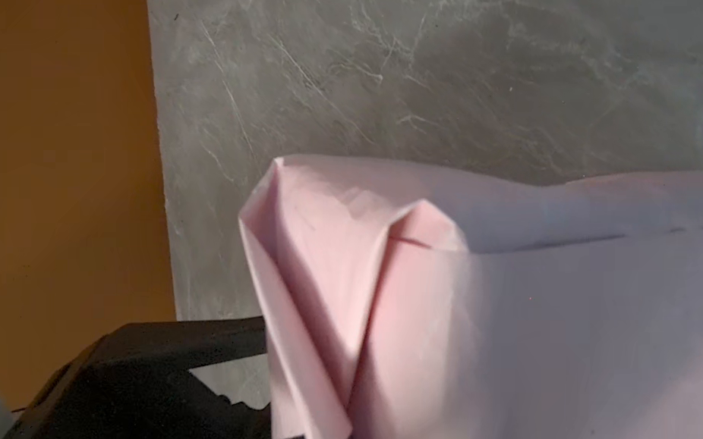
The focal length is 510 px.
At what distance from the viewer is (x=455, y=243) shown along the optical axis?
0.257 ft

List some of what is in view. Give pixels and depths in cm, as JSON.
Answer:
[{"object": "paper", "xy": [593, 362], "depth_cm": 9.4}]

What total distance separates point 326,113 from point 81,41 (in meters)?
0.443

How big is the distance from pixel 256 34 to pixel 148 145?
1.076 feet

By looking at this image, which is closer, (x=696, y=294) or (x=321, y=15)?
(x=696, y=294)

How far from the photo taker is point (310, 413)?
0.100 meters

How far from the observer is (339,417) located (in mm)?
98

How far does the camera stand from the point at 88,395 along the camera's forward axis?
180mm

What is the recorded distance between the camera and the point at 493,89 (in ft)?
0.772

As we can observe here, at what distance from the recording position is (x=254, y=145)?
0.459 metres

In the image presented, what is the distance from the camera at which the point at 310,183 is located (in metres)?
0.118

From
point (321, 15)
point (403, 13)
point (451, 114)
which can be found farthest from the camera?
point (321, 15)

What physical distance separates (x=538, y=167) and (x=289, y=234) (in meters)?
0.134

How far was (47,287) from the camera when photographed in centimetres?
67.2

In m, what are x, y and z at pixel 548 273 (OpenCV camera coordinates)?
(0.035, 0.009, 0.085)

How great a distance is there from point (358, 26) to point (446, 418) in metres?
0.280

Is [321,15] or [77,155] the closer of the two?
[321,15]

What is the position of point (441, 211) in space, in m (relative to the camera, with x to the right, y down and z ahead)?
(0.015, -0.001, 0.081)
